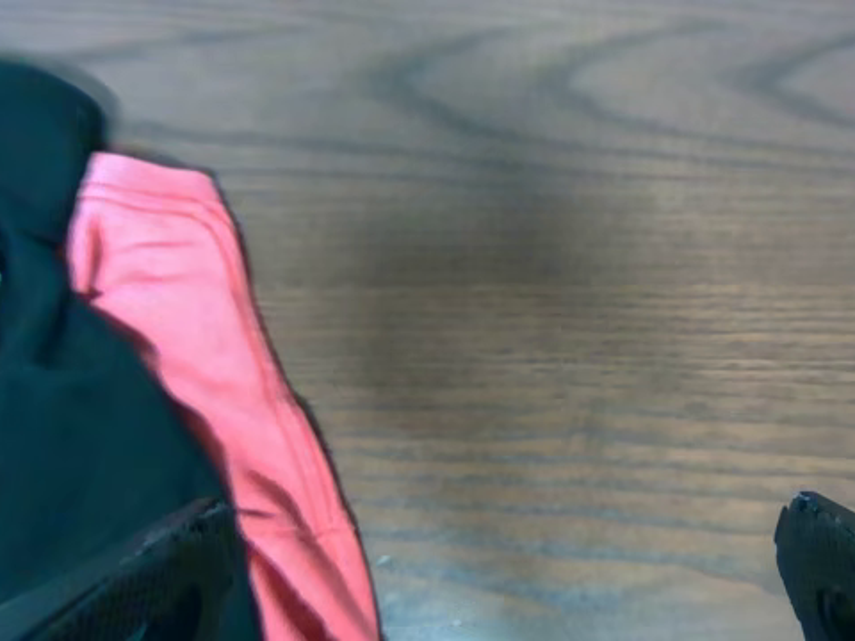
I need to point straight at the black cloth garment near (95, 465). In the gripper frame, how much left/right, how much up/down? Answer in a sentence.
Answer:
The sideways and vertical offset from the gripper's axis to the black cloth garment near (95, 465) is 16.0 cm left and 7.6 cm down.
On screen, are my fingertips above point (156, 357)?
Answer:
No.
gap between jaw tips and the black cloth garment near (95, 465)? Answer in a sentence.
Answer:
The separation between the fingertips and the black cloth garment near (95, 465) measures 20.5 cm.
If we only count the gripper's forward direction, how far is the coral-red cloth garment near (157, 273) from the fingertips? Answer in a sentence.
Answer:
Measured along the approach axis, the fingertips are short of the coral-red cloth garment near (157, 273) by 16.5 cm.
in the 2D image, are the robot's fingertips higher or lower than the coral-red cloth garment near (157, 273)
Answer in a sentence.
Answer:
The robot's fingertips are lower in the 2D image.
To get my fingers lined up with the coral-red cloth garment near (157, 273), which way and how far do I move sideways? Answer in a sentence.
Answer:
The lateral shift required before the jaws line up with the coral-red cloth garment near (157, 273) is 15.4 cm left.
